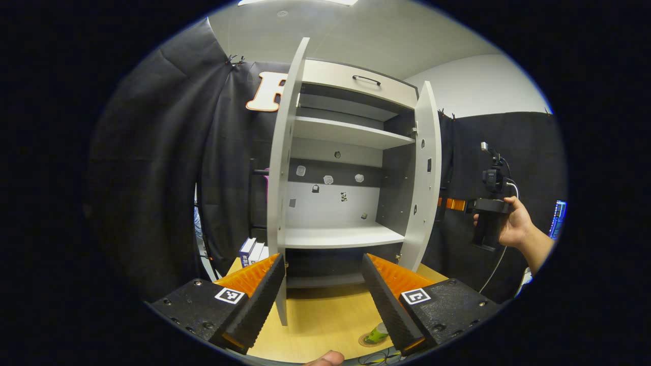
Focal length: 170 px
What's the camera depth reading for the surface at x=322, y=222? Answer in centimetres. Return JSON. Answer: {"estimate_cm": 75.6}
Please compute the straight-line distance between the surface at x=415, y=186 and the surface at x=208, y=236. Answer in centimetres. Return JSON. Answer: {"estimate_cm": 99.2}
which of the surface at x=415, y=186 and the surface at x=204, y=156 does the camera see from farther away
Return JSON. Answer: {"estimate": "surface at x=204, y=156"}
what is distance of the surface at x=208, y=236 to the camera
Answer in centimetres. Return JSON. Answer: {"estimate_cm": 65.5}
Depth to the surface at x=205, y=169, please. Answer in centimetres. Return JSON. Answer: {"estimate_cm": 62.5}
